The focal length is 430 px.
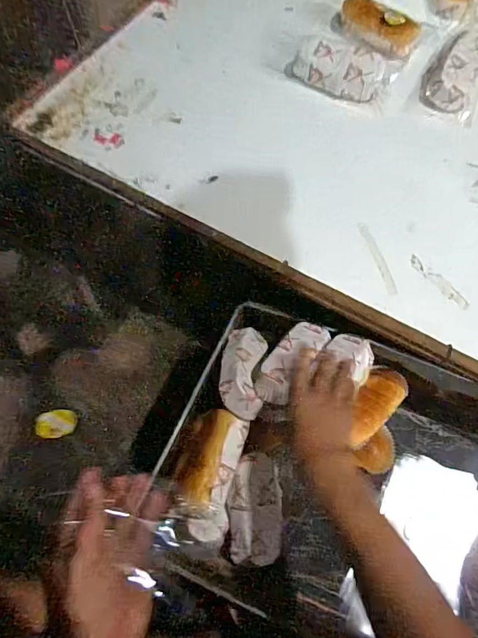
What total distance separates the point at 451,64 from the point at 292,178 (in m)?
0.325

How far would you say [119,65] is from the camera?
78.6 cm

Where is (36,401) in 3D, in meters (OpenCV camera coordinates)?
(-0.186, 0.080, 0.407)

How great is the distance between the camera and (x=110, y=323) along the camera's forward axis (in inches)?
19.60

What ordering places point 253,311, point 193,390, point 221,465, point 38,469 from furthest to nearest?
point 253,311 > point 193,390 > point 221,465 > point 38,469

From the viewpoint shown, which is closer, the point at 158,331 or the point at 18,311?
the point at 18,311

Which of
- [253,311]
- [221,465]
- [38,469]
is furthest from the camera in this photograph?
[253,311]

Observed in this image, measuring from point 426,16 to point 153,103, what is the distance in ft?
1.715

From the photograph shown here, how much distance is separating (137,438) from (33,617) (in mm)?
196

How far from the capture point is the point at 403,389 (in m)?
0.594

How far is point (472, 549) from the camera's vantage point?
527 mm

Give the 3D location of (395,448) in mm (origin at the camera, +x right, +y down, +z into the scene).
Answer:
(227, 188, 584)

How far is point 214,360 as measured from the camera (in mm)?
597

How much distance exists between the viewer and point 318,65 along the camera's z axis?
2.387ft

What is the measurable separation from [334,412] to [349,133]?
1.479 feet

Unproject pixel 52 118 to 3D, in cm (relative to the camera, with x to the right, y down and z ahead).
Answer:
(-28.6, -30.4, 74.3)

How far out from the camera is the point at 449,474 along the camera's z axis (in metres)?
0.574

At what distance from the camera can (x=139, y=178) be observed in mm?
676

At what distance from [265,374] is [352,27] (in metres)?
0.640

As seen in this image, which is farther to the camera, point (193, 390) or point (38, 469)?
point (193, 390)

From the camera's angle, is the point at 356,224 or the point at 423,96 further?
the point at 423,96

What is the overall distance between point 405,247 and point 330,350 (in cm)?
18.0

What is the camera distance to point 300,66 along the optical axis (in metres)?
0.742
